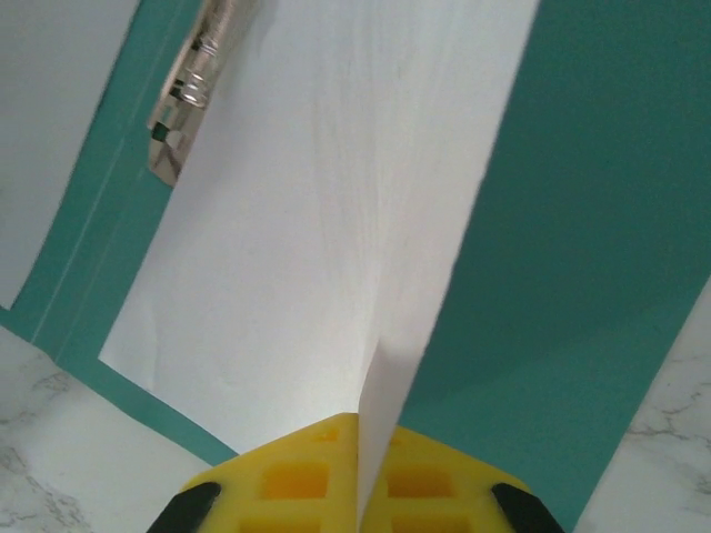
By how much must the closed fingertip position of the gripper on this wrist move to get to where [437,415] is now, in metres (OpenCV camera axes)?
(0.032, 0.023, 0.082)

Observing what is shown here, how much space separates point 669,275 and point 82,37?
0.29 meters

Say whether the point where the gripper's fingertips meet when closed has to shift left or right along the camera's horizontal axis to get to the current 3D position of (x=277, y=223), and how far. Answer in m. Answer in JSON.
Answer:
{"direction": "left", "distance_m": 0.035}

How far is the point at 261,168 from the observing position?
0.20 metres

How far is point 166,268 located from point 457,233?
0.13 m

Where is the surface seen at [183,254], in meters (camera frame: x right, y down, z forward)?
(-0.080, -0.007, 0.203)

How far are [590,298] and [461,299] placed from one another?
0.05m

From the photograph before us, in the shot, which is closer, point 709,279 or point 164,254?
point 709,279

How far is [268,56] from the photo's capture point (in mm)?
197

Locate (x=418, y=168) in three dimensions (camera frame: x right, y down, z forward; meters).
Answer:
(0.026, -0.042, 0.182)

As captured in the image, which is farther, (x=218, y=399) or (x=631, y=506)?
(x=218, y=399)

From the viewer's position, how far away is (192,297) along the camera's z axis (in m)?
0.20

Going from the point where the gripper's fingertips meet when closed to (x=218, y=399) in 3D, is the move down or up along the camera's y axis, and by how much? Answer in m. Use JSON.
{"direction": "down", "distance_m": 0.022}

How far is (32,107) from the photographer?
0.23m

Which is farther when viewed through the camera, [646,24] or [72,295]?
[72,295]

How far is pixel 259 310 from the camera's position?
0.632 feet

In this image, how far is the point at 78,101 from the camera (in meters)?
0.22

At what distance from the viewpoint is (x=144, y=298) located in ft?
0.68

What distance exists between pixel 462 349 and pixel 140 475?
16.2 cm

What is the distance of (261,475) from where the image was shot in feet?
0.22

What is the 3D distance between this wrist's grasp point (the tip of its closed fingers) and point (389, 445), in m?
0.02

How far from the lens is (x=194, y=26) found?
20.5 centimetres

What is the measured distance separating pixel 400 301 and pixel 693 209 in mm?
113

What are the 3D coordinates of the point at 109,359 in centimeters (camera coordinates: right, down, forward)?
(-11.9, 4.3, 21.1)

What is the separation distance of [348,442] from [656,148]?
6.28 inches
